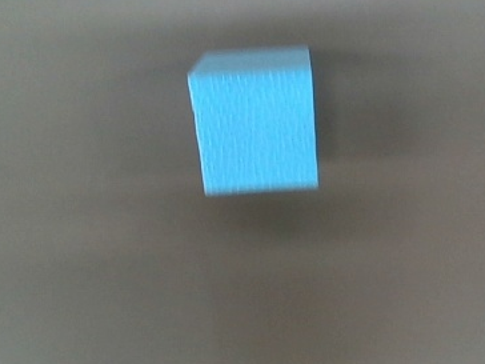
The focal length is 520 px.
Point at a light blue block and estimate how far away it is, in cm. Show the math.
Pixel: (252, 95)
Opposite edges: (196, 124), (313, 117)
Apparent span = sqrt((313 - 196)^2 + (124 - 117)^2) = 117 px
True span: about 5.7 cm
Depth = focal length * true span / apparent span = 520 * 5.7 / 117 = 25.3 cm
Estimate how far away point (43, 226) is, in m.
0.34
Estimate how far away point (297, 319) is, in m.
0.38
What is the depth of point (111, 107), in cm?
31.0
